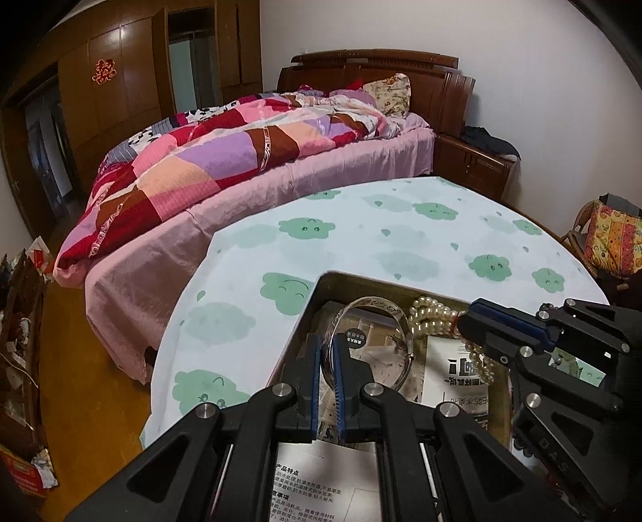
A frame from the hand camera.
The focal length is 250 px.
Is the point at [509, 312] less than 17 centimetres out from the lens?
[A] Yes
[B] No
[A] Yes
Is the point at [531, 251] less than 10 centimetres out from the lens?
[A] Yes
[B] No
[B] No
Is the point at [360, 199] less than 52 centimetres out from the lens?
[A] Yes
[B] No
[A] Yes
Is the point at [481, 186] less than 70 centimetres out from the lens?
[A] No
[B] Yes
[A] No
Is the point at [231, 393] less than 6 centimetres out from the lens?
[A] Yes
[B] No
[B] No
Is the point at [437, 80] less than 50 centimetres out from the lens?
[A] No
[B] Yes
[A] No
